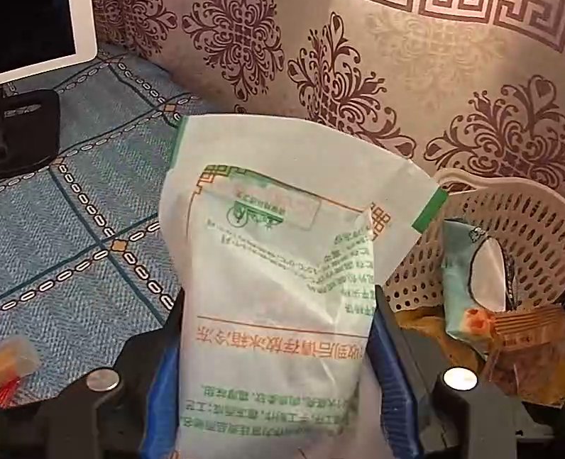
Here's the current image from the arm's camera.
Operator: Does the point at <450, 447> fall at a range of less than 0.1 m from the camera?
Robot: Yes.
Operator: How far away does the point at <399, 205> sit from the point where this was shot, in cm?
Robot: 11.7 cm.
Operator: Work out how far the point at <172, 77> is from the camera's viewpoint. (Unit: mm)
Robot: 466 mm.
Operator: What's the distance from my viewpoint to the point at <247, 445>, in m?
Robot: 0.095 m.
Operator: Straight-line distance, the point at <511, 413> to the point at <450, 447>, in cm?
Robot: 1.3 cm.
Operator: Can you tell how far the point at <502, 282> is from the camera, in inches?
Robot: 8.7 in.
